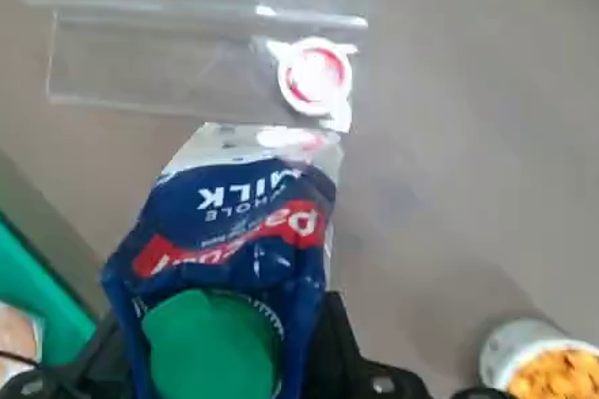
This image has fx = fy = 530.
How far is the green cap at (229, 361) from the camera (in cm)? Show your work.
Real size ≈ 2.4 cm
Edges: (150, 361), (276, 361)
Apparent size = 276 − 150 = 126 px
Depth = focal length × real size ÷ apparent size = 530 × 2.4 ÷ 126 = 10.1 cm
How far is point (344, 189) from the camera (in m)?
0.51
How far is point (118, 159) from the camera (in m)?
0.52
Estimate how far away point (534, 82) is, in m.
0.48
